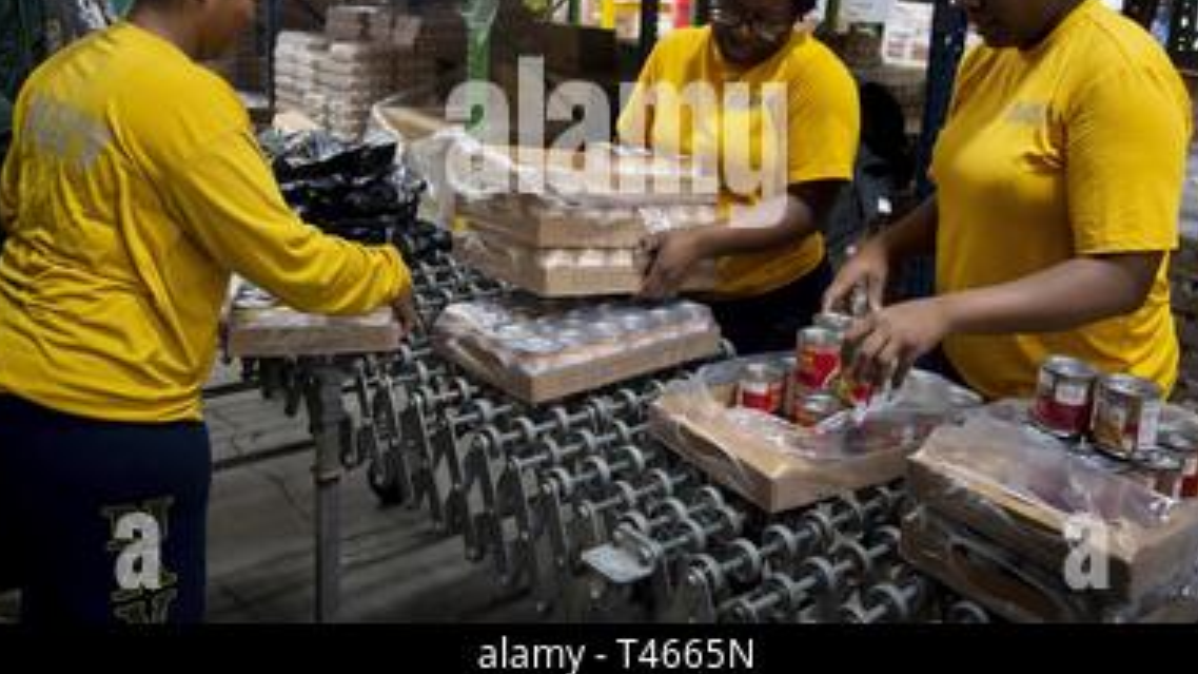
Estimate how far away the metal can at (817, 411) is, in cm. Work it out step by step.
Endpoints: (793, 409), (840, 408)
Real size ≈ 7.9 cm
Size in the image = √((840 - 793)² + (409 - 408)²) = 47 px
Focal length ≈ 1140 px
Depth = focal length × real size / size in the image = 1140 × 7.9 / 47 = 191.6 cm
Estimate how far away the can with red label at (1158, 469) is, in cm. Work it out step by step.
Endpoints: (1147, 453), (1178, 496)
Real size ≈ 7.1 cm
Size in the image = √((1178 - 1147)² + (496 - 453)²) = 53 px
Depth = focal length × real size / size in the image = 1140 × 7.1 / 53 = 152.7 cm
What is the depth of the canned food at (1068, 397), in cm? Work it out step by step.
Endpoints: (1071, 357), (1058, 436)
Real size ≈ 12.0 cm
Size in the image = √((1071 - 1058)² + (436 - 357)²) = 80 px
Depth = focal length × real size / size in the image = 1140 × 12.0 / 80 = 171.0 cm
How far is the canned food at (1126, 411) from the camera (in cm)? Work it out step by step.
Endpoints: (1125, 374), (1125, 459)
Real size ≈ 12.0 cm
Size in the image = 459 - 374 = 85 px
Depth = focal length × real size / size in the image = 1140 × 12.0 / 85 = 160.9 cm
